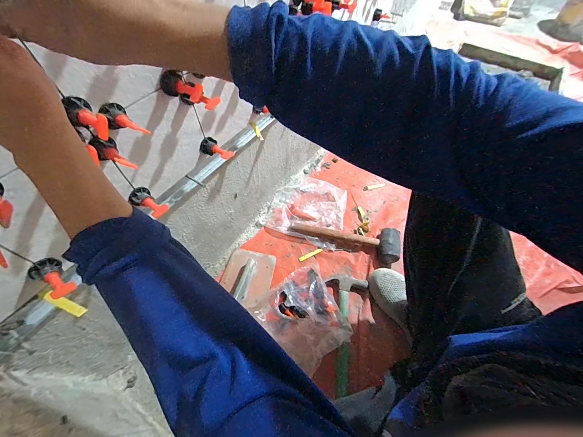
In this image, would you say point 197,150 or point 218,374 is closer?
point 218,374

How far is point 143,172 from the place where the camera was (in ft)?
1.308

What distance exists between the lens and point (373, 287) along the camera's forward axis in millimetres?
715

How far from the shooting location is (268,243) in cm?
81.4

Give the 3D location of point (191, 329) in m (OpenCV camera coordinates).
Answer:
(-0.090, 0.100, 0.234)

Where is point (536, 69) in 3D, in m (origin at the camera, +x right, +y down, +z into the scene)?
(1.168, -0.713, 1.242)

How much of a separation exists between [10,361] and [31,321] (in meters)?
0.077

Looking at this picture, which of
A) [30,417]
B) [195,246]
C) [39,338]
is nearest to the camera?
[30,417]

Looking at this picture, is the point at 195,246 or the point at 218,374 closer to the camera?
the point at 218,374

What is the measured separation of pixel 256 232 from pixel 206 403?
65.0cm

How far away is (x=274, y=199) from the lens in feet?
2.917

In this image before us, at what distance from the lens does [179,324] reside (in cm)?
23.1

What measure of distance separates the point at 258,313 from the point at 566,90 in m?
1.768

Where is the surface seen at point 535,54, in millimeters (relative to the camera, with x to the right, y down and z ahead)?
(1361, -913, 1448)

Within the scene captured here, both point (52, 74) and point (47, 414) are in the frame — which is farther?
point (47, 414)

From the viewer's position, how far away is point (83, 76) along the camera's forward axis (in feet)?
0.926

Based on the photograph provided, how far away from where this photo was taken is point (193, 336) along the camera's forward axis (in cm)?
23.3

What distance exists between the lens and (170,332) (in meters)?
0.226

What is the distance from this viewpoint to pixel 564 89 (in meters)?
1.248

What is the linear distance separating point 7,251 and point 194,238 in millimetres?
336

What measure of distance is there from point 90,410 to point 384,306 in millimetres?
643

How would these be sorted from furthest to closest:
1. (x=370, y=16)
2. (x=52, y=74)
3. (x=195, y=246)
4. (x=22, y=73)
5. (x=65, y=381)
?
(x=370, y=16), (x=195, y=246), (x=65, y=381), (x=52, y=74), (x=22, y=73)

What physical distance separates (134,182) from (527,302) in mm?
682
